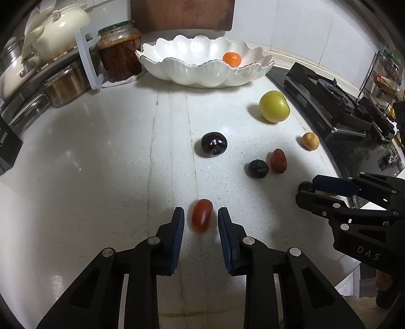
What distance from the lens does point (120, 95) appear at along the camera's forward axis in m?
0.249

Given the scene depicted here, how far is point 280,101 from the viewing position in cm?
17.8

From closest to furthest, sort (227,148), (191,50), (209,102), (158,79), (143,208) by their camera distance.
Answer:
(143,208) → (227,148) → (209,102) → (158,79) → (191,50)

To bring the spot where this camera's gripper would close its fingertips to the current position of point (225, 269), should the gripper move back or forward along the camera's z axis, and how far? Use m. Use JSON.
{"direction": "back", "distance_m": 0.018}

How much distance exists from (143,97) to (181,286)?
0.277 metres

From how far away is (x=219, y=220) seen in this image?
0.352 ft

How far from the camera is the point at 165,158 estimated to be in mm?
171

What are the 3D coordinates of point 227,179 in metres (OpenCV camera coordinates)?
(0.027, 0.008, 0.159)

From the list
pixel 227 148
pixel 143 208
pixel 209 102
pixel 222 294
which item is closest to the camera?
pixel 222 294

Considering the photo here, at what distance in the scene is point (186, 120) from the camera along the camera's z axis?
0.676 feet

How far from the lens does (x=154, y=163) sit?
6.56 inches

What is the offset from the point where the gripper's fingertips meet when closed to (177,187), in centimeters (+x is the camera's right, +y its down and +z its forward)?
(-2.2, -1.9, 2.2)

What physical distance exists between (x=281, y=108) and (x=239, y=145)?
0.278 feet

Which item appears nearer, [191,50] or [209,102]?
[209,102]

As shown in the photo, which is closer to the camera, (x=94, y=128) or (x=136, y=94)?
(x=94, y=128)

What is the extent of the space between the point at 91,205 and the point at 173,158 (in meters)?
0.108

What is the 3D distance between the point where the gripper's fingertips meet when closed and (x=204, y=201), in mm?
11

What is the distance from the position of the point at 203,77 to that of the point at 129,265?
9.39 inches

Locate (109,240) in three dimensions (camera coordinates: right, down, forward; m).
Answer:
(-0.087, 0.065, 0.120)

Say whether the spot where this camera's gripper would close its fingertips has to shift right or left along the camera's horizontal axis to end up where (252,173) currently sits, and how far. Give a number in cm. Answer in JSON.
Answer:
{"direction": "right", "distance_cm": 5.4}

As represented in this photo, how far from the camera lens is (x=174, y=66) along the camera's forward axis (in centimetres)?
18.3

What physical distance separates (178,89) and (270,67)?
17.3 cm

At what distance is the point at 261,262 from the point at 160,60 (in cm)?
39.6

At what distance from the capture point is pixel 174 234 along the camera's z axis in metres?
0.085

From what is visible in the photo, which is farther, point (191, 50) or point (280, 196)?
point (191, 50)

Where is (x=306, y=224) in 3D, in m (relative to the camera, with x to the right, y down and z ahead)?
(0.114, 0.056, 0.133)

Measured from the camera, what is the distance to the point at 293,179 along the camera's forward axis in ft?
0.529
